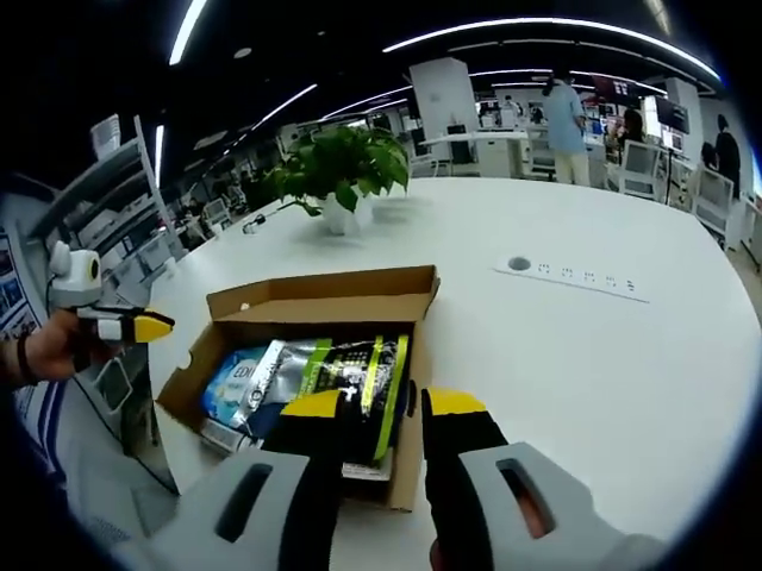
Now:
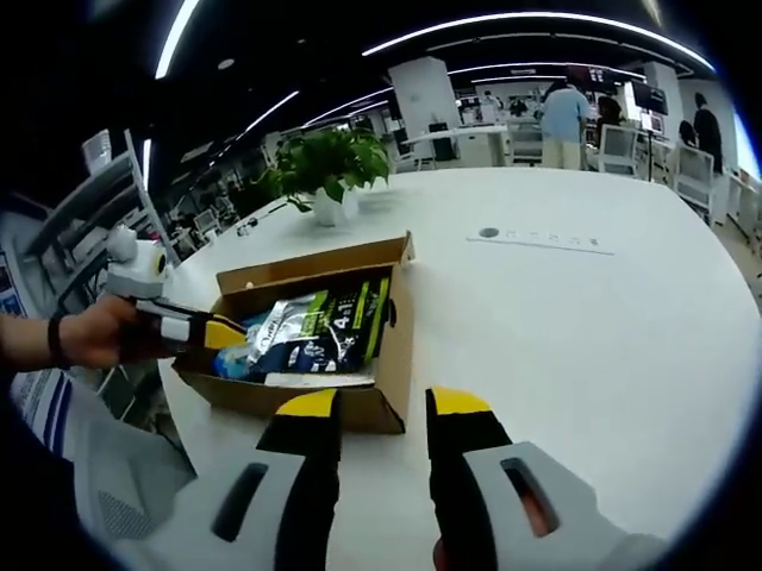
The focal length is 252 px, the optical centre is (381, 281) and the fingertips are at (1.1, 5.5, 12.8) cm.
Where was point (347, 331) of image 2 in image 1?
[355, 406]
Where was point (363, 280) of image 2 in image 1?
[377, 332]
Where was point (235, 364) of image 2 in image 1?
[225, 405]
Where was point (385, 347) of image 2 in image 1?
[402, 442]
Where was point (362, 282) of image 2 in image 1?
[375, 335]
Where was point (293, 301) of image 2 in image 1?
[292, 345]
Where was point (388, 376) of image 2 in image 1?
[403, 475]
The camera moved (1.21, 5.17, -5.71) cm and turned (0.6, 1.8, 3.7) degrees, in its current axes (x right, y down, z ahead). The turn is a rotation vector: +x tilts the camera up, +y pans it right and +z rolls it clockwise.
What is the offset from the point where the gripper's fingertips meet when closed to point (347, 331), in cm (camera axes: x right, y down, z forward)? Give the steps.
Match in image 1: (355, 406)
Lens distortion: too large to triangulate
Estimated depth ≈ 23.0 cm
Right of the camera ≈ -3.3 cm
Down from the camera ≈ 4.7 cm
Offset = (right, down, depth) − fingertips = (-3.3, 4.7, 23.0) − (1.1, 5.5, 12.8) = (-4.4, -0.8, 10.2) cm
Between the fingers? no
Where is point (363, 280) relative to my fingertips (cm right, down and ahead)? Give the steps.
Match in image 1: (377, 332)
Lens distortion: small
With the camera's turn undone = (377, 332) rotated by (-0.6, -1.8, -3.7) degrees = (372, 335)
Shift in y = 335 − 280 = 55 px
Pixels from centre = 335 − 281 = 54 px
Depth = (focal length × move down − pixels from centre × move ahead) / shift = (252 × 5.17 − 54 × (-5.71)) / 55 = (1302.84 − (-308.34)) / 55 = 1611.18 / 55 = 29.3 cm
Right of the camera = (x − centre x) × depth / focal length = (363 − 381) × 29.3 / 252 = -2.1 cm
Down from the camera = (y − centre y) × depth / focal length = (280 − 281) × 29.3 / 252 = -0.1 cm
Offset = (right, down, depth) − fingertips = (-2.1, -0.1, 29.3) − (1.1, 5.5, 12.8) = (-3.2, -5.6, 16.5) cm
Between the fingers? no
